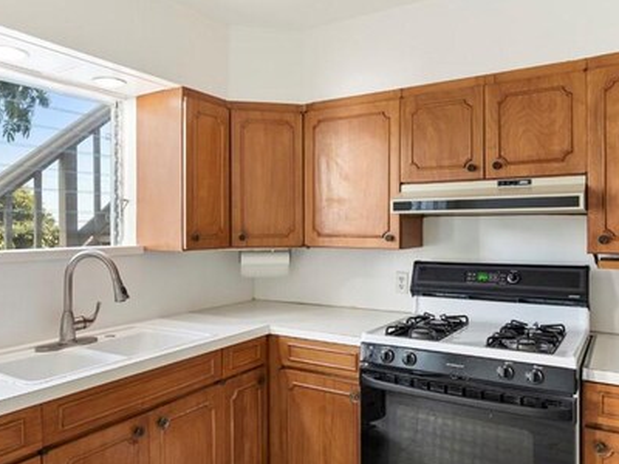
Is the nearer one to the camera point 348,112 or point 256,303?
point 348,112

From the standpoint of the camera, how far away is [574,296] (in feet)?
7.17

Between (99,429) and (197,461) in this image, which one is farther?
(197,461)

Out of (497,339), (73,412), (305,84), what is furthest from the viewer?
(305,84)

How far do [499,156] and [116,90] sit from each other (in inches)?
74.1

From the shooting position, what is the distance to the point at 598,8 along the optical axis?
216cm

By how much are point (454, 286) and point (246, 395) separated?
1.12m

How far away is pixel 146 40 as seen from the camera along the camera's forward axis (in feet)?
7.78

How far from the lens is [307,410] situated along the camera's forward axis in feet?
7.67

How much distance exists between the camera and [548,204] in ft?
6.50

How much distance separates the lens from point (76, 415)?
159 centimetres

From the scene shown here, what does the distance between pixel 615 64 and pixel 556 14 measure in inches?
16.1

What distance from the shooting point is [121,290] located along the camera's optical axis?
2043 mm

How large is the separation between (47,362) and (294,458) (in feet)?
3.92

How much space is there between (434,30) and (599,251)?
133 cm

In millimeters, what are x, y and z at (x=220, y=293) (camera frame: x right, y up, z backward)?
(-543, -370, -3027)

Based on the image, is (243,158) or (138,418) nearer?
(138,418)

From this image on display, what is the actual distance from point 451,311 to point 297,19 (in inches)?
69.9

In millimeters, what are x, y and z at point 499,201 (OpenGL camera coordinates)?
(781, 125, -2081)

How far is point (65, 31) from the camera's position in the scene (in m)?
2.01

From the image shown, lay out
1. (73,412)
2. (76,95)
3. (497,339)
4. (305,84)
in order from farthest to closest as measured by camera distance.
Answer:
(305,84), (76,95), (497,339), (73,412)

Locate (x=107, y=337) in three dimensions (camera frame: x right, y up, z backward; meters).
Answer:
(-0.90, -0.47, -2.20)

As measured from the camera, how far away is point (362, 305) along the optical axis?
2.88 metres
